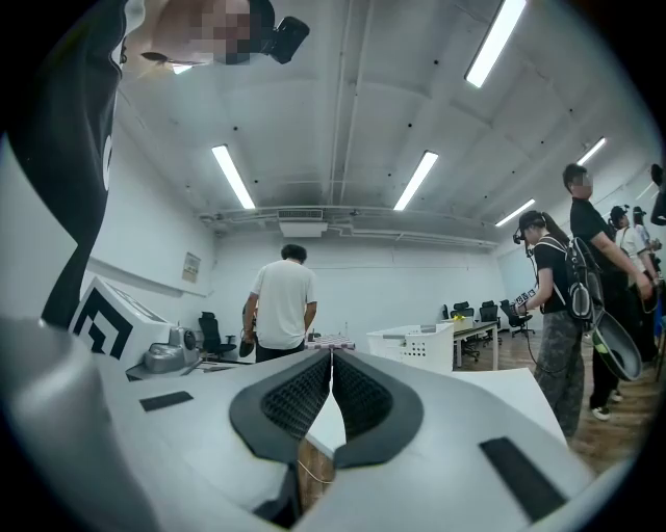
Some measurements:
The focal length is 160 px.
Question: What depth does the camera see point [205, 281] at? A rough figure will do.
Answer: 3.0 metres

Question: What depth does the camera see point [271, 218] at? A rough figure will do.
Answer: 3.1 metres

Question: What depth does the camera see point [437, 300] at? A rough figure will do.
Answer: 3.4 metres

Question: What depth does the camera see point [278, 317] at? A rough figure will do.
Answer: 1.2 metres

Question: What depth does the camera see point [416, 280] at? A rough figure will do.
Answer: 3.6 metres

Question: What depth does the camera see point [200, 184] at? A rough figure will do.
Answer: 2.2 metres

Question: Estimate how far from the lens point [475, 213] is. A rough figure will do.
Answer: 3.6 metres

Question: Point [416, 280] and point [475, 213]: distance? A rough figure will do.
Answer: 3.0 metres

